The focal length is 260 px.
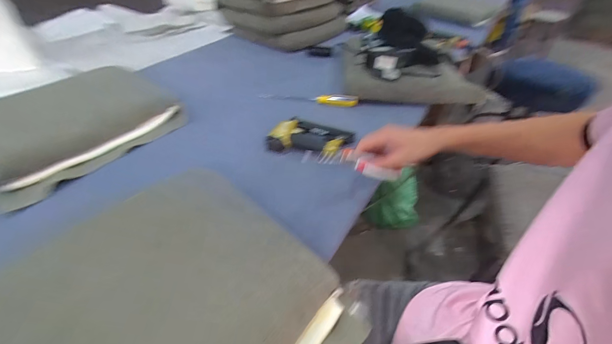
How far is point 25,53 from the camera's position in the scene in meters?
1.451

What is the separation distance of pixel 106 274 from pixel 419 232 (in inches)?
50.82

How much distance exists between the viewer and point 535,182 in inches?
36.82

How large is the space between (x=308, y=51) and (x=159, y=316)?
1044mm

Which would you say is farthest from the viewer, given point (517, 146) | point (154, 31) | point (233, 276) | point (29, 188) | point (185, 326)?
point (154, 31)

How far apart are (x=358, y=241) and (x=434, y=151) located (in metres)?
0.866

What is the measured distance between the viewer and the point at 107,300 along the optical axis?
32.9 cm

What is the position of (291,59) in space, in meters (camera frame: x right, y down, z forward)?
(-0.060, -0.480, 1.116)

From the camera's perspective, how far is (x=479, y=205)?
52.61 inches

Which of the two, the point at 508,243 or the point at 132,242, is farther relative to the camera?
the point at 508,243

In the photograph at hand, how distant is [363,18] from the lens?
1.510 meters

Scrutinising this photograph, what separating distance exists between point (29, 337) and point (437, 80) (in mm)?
970

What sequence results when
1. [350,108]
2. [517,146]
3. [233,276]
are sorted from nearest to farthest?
[233,276], [517,146], [350,108]

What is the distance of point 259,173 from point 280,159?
0.071 meters

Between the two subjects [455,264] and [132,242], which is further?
[455,264]

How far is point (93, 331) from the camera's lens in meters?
0.300

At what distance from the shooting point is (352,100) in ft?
2.637

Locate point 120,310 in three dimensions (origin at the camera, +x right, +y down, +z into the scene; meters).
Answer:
(-0.228, 0.170, 0.320)

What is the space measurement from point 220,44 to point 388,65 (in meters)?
0.756

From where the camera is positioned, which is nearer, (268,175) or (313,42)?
(268,175)

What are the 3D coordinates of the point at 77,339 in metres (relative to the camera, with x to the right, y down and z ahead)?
(-0.257, 0.188, 0.293)

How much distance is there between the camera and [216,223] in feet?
1.421

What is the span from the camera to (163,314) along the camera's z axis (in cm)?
32.4
